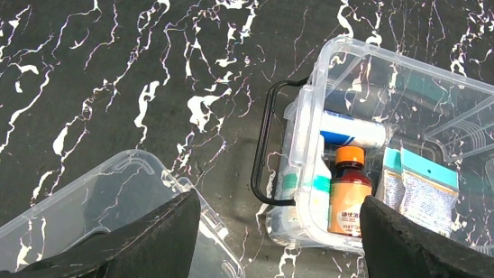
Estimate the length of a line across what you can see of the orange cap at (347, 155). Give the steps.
Physical span: about 2.7 cm
Endpoints: (336, 155), (363, 155)
Span in the image = 363 - 336 = 27 px
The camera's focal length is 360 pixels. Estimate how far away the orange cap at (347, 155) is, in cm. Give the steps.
Depth = focal length * physical span / span in the image = 360 * 2.7 / 27 = 36.0 cm
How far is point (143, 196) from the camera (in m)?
0.33
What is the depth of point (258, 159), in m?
0.31
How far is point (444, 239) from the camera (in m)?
0.10
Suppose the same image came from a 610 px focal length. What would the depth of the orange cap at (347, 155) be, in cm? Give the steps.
Depth = focal length * physical span / span in the image = 610 * 2.7 / 27 = 61.0 cm
